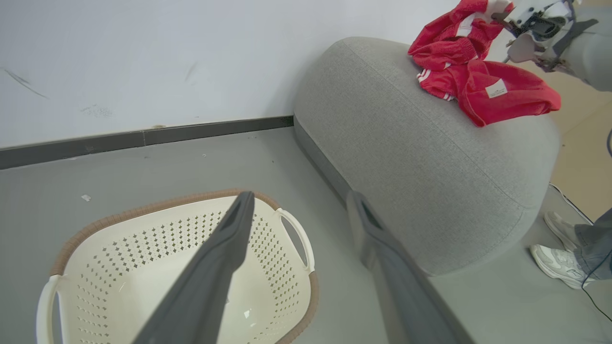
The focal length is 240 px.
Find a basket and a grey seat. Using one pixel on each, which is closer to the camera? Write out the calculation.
Basket: pixel (124, 258), depth ≈ 33.2 cm
Grey seat: pixel (451, 177), depth ≈ 38.2 cm
Depths: 33.2 < 38.2
Answer: basket
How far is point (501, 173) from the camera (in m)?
0.363
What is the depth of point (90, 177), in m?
0.445
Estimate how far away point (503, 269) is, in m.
0.761
